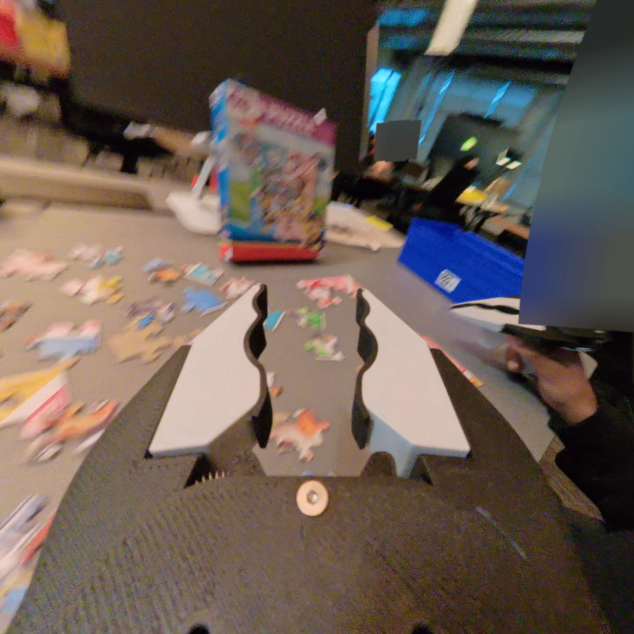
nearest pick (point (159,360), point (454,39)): Point (159,360).
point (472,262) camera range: 507 millimeters.
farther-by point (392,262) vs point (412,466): 567 millimeters.
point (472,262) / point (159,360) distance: 532 millimeters.
